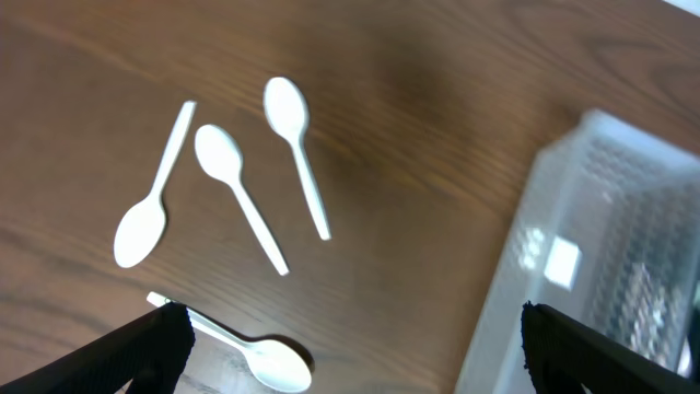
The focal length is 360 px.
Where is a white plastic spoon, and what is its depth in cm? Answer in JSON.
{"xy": [217, 151], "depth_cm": 35.1}
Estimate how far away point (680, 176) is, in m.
0.326
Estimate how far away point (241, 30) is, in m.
0.375
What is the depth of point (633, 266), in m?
0.337
